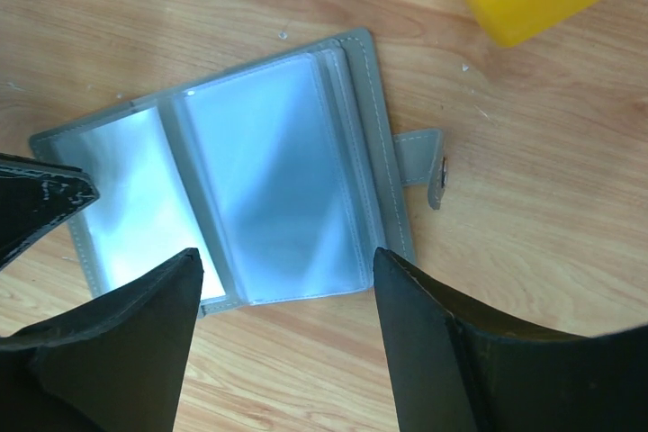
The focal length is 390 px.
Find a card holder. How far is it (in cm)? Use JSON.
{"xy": [241, 166], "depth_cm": 15.7}
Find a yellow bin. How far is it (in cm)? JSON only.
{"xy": [511, 18], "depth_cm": 10.4}
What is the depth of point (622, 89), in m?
0.13
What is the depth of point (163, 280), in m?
0.11
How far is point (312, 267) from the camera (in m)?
0.17
